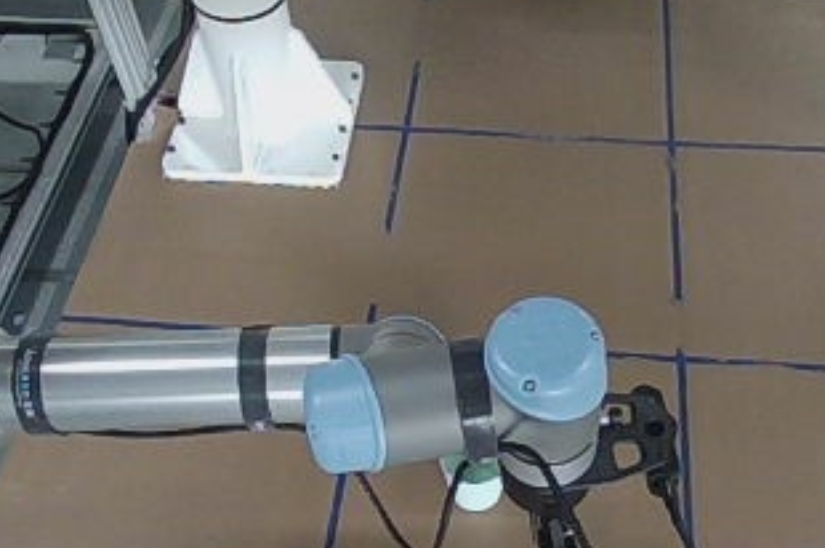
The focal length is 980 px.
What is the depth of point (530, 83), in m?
1.551
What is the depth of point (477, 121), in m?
1.499
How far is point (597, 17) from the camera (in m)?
1.646
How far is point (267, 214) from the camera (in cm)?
138.4
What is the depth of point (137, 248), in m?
1.343
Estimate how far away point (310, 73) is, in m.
1.396
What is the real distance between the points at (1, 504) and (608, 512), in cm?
68.9
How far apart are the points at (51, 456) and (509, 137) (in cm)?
77.6
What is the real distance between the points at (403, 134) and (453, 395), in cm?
94.6
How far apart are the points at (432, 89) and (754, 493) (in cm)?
81.3
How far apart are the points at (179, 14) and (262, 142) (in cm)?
19.8
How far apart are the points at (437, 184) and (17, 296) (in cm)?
134.9
